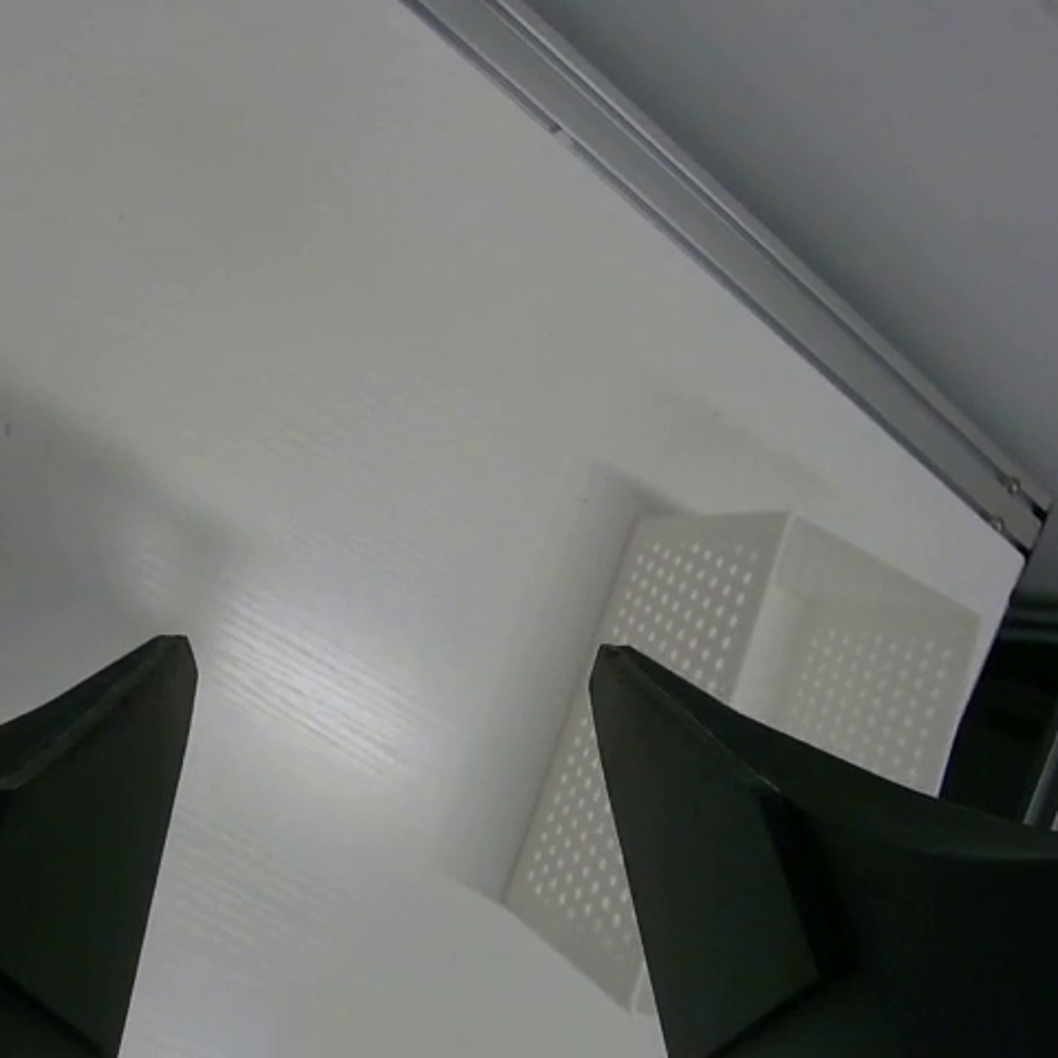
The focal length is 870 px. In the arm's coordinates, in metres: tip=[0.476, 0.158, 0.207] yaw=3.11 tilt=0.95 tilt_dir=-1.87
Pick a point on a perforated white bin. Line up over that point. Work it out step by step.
Perforated white bin: pixel (717, 583)
Where the gripper would land: (207, 616)
Offset right in the picture: about 0.199 m
Offset up in the picture: about 0.011 m
Picture right, in the arm's axes = (cos(yaw), sin(yaw)) = (cos(3.11), sin(3.11)) = (-1.000, 0.032)
Picture up, in the arm's axes = (-sin(yaw), cos(yaw)) = (-0.032, -1.000)
Move = offset right * picture right + offset up * picture up = 0.199 * (-1.000, 0.032) + 0.011 * (-0.032, -1.000) = (-0.199, -0.005) m
Target = tip + move = (0.476, 0.158) + (-0.199, -0.005) = (0.277, 0.153) m
Distance to move = sqrt((-0.199)^2 + (-0.005)^2) = 0.199 m
Lined up before the move (within 0.02 m)? 0.199 >= 0.02, so no
